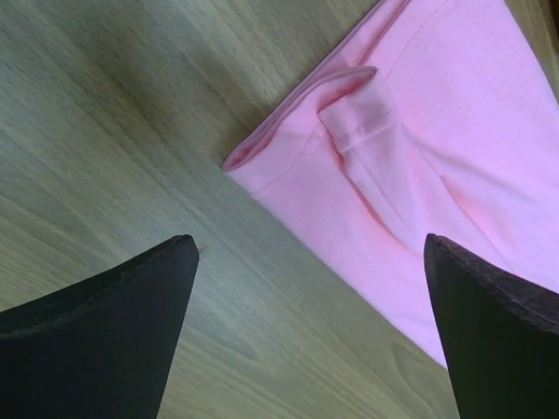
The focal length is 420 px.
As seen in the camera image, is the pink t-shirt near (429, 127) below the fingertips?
No.

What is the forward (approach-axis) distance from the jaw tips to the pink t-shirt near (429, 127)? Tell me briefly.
0.105 m or so.

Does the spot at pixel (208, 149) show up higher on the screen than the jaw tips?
Yes.

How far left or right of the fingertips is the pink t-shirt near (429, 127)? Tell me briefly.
For the pink t-shirt near (429, 127): 0.066 m right.

